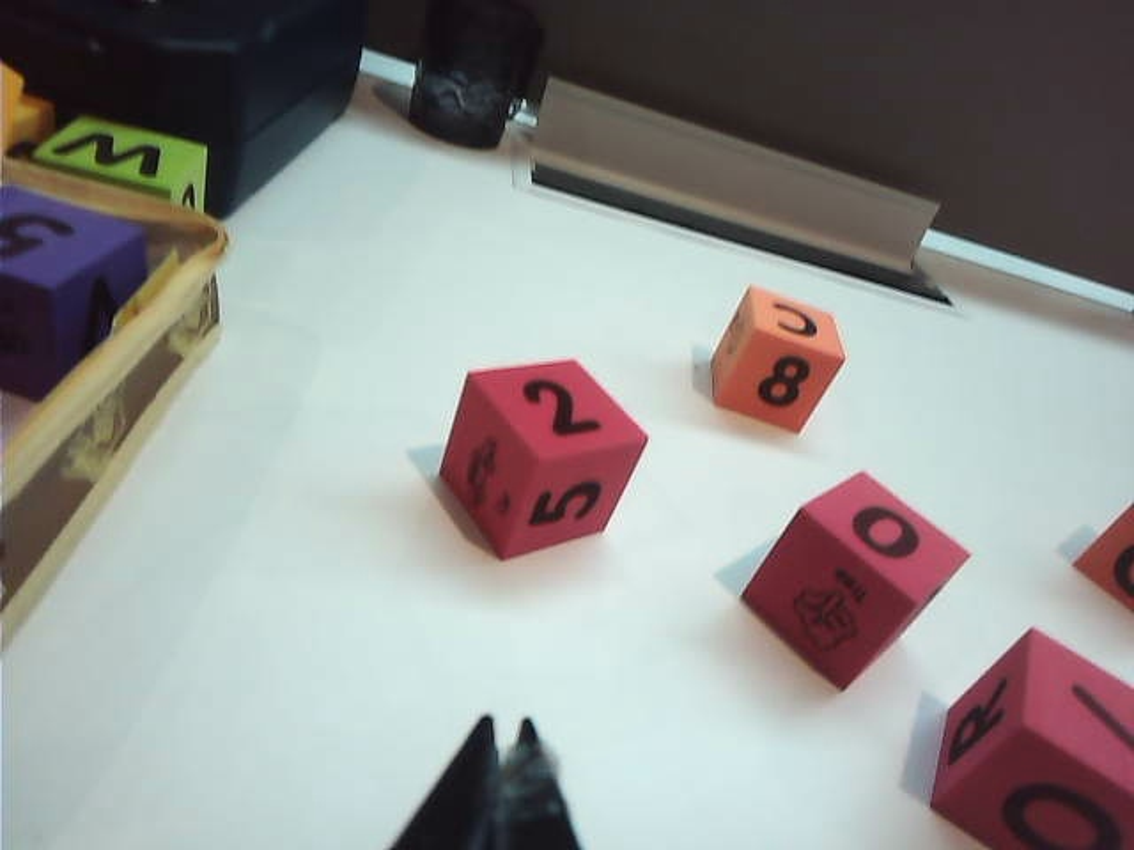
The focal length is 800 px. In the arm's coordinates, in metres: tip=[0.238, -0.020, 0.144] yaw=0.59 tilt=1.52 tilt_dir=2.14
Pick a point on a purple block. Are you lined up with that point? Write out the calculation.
Purple block: at (62, 284)
Spot straight below the gripper: below the image
Gap right in the image ≈ -0.147 m
Gap up in the image ≈ 0.181 m
Image right, in the arm's axes = (cos(yaw), sin(yaw)) = (cos(0.59), sin(0.59)) = (0.831, 0.556)
Image up, in the arm's axes = (-sin(yaw), cos(yaw)) = (-0.556, 0.831)
Move = gap right × image right + gap up × image up = -0.147 × (0.831, 0.556) + 0.181 × (-0.556, 0.831) = (-0.223, 0.069) m
Goal = tip + move = (0.238, -0.020) + (-0.223, 0.069) = (0.015, 0.049) m
Length of the move = √((-0.223)² + 0.069²) = 0.233 m
Lined up (within 0.02 m)? 0.233 ≥ 0.02, so no
